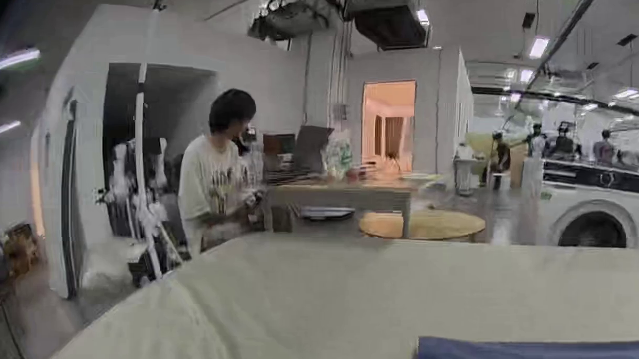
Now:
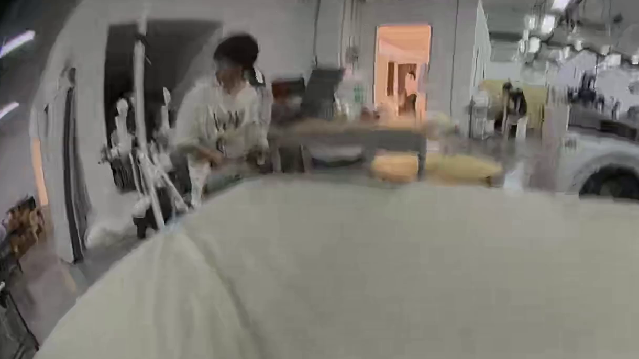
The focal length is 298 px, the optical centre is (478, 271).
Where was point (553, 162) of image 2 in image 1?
[533, 214]
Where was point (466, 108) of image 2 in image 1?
[451, 163]
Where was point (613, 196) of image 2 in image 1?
[592, 245]
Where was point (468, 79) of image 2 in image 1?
[452, 134]
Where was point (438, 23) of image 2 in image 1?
[422, 78]
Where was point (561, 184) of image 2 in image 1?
[541, 234]
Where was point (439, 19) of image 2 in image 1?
[423, 74]
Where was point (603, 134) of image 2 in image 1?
[579, 181]
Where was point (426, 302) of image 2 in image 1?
[405, 350]
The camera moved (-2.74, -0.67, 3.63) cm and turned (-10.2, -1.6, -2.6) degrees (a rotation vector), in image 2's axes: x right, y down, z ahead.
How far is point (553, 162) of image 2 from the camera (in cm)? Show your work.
In image 1: (533, 214)
Lens distortion: too large to triangulate
Depth: about 123.3 cm
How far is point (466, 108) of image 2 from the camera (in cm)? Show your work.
In image 1: (451, 163)
Lens distortion: too large to triangulate
Depth: about 530.6 cm
